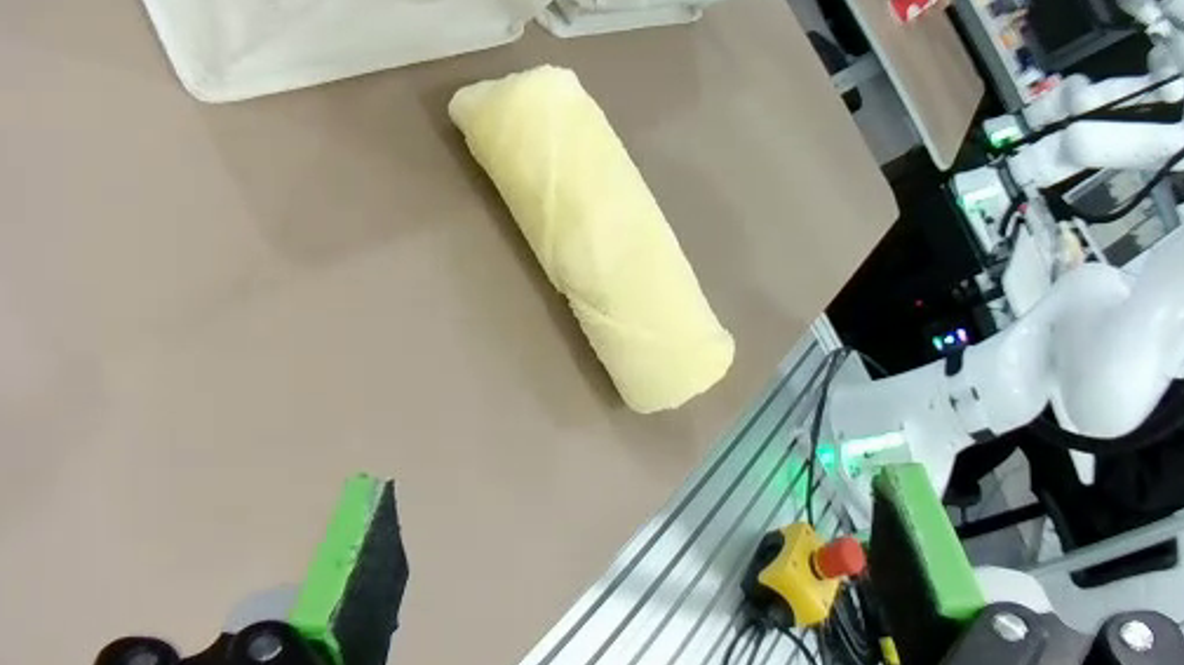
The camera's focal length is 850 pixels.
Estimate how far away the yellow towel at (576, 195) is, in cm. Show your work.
Real span ≈ 21.4 cm
Opposite edges: (503, 77), (698, 393)
Apparent span = √((698 - 503)² + (393 - 77)²) = 371 px
Depth = focal length × real span / apparent span = 850 × 21.4 / 371 = 49.0 cm
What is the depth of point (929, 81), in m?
2.02
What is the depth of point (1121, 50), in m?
3.52
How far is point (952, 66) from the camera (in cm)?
232.0
